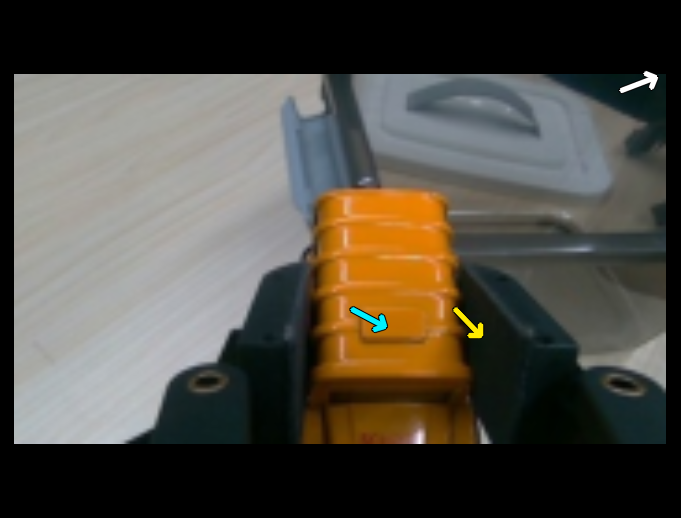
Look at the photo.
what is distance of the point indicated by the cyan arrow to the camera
3.6 in

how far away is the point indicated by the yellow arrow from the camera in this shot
3.6 in

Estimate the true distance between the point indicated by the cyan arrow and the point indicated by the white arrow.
12.0 in

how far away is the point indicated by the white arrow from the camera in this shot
11.7 in

